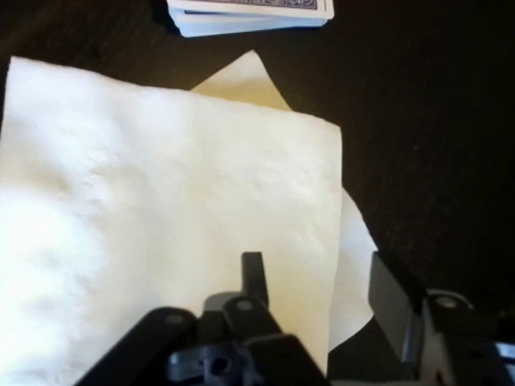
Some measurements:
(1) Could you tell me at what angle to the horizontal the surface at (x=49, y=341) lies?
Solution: 19 degrees
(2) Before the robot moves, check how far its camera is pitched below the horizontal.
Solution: 67 degrees
